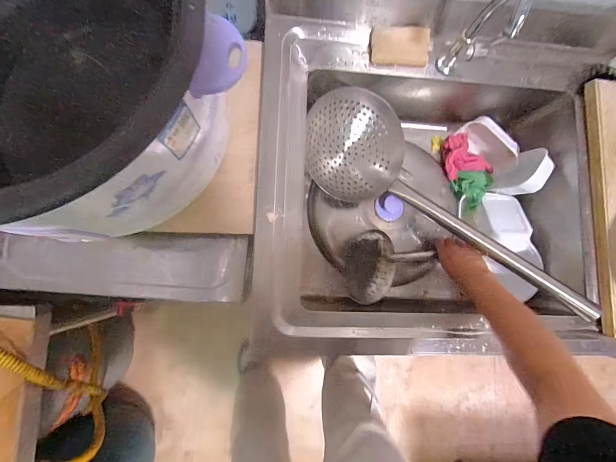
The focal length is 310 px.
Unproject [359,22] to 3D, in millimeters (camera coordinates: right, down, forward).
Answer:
(89, -359, 541)

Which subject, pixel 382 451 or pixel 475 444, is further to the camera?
pixel 475 444

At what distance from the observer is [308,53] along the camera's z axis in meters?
0.53

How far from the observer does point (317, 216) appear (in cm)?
67.8

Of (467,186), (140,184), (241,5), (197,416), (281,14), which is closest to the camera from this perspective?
(140,184)

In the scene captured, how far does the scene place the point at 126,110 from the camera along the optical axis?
0.52m

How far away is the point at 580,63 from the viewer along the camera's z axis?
59.6 cm

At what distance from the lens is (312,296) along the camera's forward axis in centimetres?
66.1

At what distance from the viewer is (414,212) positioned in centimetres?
67.0

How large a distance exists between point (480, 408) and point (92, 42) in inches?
63.47

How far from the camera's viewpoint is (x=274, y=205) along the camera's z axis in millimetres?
499

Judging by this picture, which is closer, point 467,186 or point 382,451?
point 382,451

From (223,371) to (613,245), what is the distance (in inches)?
46.46

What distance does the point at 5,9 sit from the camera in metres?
0.40

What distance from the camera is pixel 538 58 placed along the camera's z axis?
0.57 m

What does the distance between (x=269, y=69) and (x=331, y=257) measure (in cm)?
37.6

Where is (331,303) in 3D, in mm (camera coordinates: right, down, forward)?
(50, 152, 654)

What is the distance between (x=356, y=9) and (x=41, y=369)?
0.77 meters

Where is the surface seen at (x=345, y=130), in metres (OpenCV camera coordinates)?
(0.078, -0.209, 0.656)

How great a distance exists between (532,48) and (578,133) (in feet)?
0.58

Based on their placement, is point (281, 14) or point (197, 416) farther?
point (197, 416)

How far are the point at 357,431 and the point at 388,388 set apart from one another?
29.66 inches

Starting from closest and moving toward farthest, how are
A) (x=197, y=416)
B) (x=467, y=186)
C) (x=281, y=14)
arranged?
1. (x=281, y=14)
2. (x=467, y=186)
3. (x=197, y=416)
